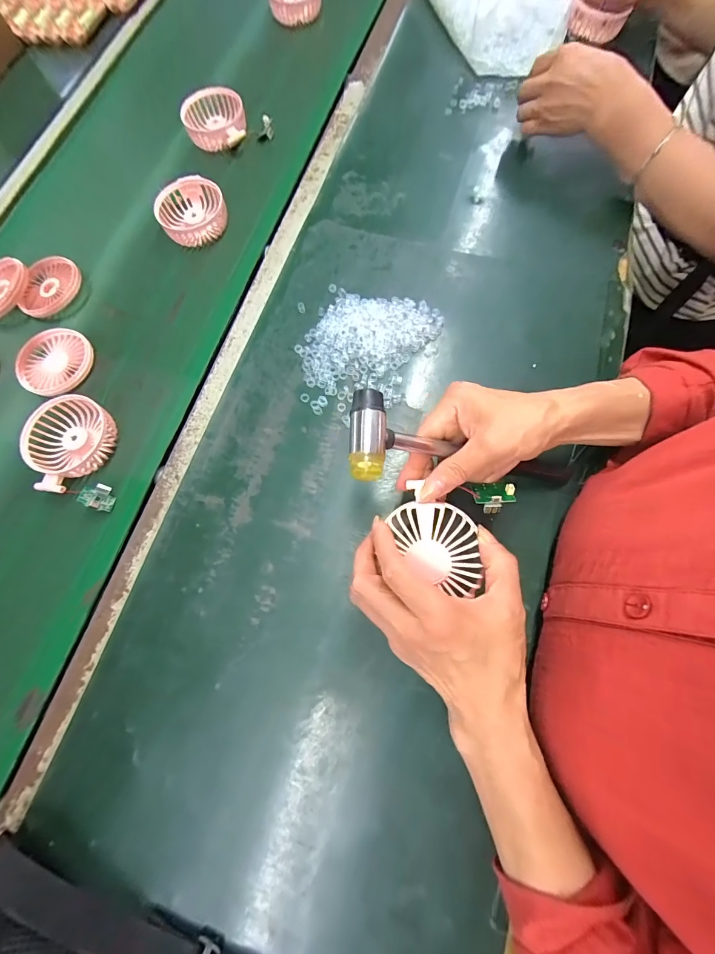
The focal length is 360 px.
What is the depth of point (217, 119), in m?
0.52
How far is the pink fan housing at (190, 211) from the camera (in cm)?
48.2
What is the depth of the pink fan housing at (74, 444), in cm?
39.5
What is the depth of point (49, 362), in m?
0.44
